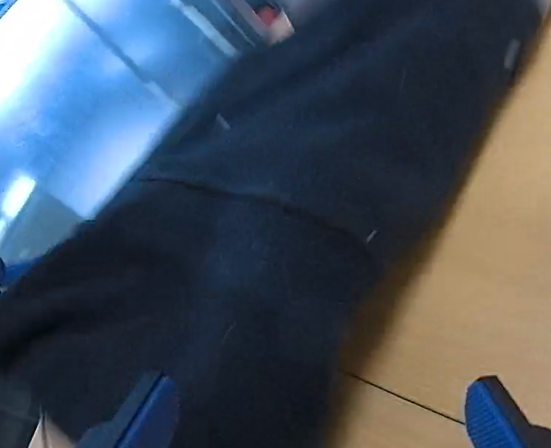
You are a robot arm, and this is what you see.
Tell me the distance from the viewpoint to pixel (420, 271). 16.0 centimetres.
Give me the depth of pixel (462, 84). 18.5 centimetres.
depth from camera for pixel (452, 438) 11.8 centimetres.
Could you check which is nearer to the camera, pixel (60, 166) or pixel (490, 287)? Pixel (490, 287).
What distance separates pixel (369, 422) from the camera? 13.7 centimetres.
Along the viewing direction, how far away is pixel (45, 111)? 121.0 centimetres.
